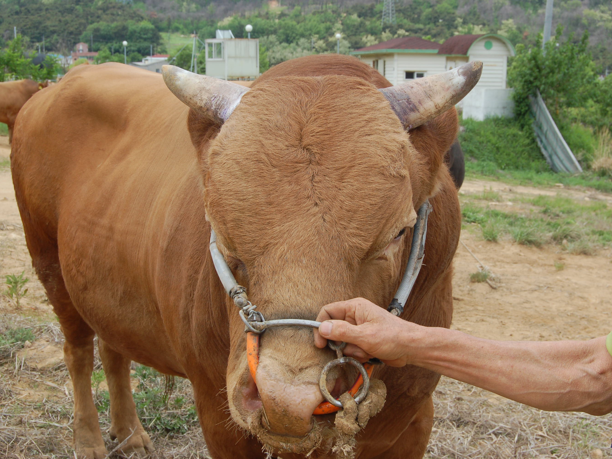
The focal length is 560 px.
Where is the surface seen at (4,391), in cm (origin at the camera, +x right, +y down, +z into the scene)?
(-223, 120, 417)

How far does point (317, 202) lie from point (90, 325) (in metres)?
2.59

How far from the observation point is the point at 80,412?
12.7 feet

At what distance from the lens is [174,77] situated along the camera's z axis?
213 cm

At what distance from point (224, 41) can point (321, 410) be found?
29.4m

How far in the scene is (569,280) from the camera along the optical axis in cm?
761

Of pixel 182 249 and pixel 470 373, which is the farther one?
pixel 182 249

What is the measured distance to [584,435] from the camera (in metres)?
3.91

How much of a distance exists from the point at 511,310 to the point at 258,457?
185 inches

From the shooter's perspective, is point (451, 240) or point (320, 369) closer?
point (320, 369)

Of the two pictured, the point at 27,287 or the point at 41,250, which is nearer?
the point at 41,250

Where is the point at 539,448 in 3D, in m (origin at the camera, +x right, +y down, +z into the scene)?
(1.56, 1.46, 3.73)

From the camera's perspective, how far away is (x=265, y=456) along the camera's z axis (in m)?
2.73

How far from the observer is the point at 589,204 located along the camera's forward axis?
13.1m

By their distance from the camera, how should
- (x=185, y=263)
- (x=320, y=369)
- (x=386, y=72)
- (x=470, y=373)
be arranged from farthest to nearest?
(x=386, y=72) → (x=185, y=263) → (x=470, y=373) → (x=320, y=369)

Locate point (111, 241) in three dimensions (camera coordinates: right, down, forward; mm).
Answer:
(-1171, 72, 3384)

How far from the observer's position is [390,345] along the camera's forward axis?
1.62 meters

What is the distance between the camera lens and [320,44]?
2416 inches

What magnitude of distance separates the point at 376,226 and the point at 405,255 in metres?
0.49

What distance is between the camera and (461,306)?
6652 millimetres

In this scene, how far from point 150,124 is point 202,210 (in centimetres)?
134

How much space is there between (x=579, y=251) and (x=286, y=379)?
8551 mm

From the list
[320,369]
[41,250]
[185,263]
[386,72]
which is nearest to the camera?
[320,369]
